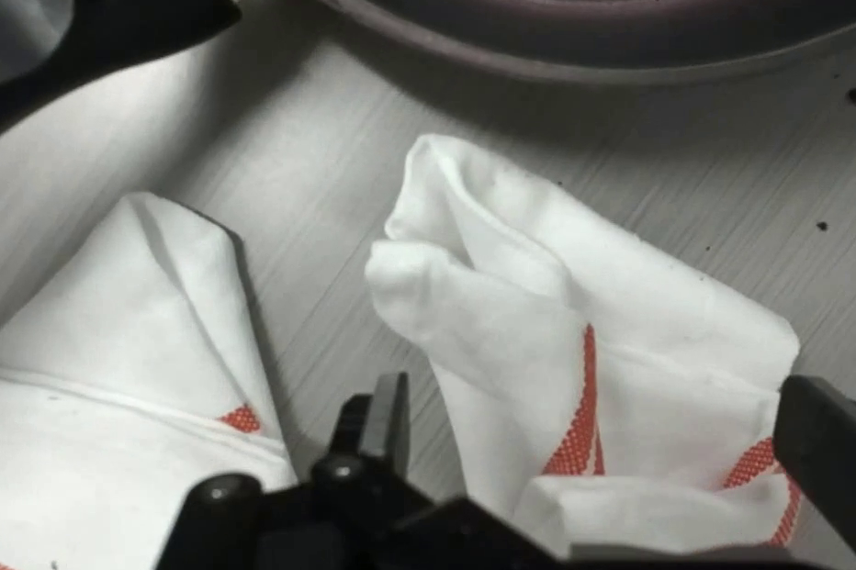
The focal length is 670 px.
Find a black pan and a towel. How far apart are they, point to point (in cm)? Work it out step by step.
Black pan: pixel (36, 42), depth ≈ 16.3 cm
Towel: pixel (612, 363), depth ≈ 20.9 cm
Gap in the image plane ≈ 17.0 cm
Depth gap = 20.9 − 16.3 = 4.6 cm
Distance = √(gap in the image plane² + depth gap²) = √(17.0² + 4.6²) = 17.6 cm
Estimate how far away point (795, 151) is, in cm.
23.3
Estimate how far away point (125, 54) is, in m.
0.177
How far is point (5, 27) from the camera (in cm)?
16.1
